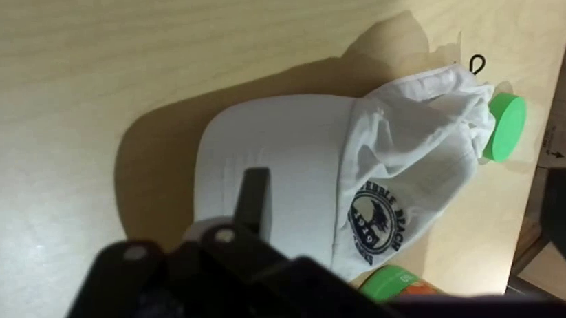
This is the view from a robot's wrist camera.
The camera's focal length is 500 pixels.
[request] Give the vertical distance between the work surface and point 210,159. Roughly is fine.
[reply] 24 millimetres
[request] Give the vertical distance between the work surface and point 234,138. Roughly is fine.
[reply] 21 millimetres
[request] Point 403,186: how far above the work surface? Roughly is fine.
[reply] 54 millimetres
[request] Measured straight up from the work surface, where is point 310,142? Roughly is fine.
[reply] 34 millimetres
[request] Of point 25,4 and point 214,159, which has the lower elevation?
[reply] point 25,4
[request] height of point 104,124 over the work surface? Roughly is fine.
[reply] 0 millimetres
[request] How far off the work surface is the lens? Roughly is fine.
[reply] 196 millimetres
